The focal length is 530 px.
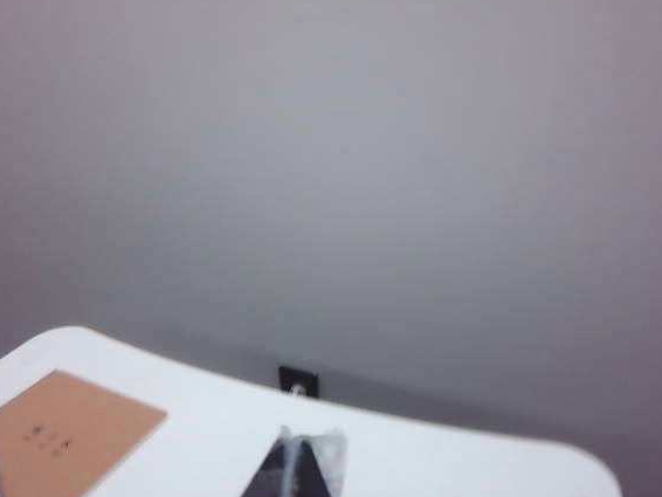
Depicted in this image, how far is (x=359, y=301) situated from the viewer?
3.089ft

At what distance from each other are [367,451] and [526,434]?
19.56 inches

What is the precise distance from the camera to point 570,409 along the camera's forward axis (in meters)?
0.869

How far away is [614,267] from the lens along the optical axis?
2.457 ft

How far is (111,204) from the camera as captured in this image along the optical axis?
3.517 ft

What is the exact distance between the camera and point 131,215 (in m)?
1.065

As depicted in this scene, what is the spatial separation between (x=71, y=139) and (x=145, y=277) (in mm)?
307

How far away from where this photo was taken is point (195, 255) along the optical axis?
104.6 cm

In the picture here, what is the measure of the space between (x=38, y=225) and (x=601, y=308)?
44.28 inches

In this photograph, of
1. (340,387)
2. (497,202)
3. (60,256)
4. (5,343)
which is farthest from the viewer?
(5,343)

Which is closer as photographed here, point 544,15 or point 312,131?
point 544,15

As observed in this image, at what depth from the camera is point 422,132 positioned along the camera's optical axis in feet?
2.540

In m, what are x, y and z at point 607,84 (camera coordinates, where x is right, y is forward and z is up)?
(0.345, 0.661, 0.204)

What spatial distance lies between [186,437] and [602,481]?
41.3cm

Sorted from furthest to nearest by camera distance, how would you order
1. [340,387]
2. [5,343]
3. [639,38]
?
[5,343], [340,387], [639,38]

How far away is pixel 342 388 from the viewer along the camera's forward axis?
104.5 centimetres

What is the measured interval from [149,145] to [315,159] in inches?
12.96

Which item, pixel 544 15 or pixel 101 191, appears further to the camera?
pixel 101 191

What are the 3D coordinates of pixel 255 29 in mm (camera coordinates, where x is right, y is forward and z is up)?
(-114, 804, 330)

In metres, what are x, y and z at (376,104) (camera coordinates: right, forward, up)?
(0.066, 0.783, 0.212)

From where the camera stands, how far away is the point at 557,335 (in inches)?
32.45

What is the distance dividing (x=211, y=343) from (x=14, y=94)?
0.625 m

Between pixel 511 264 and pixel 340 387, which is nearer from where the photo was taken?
pixel 511 264
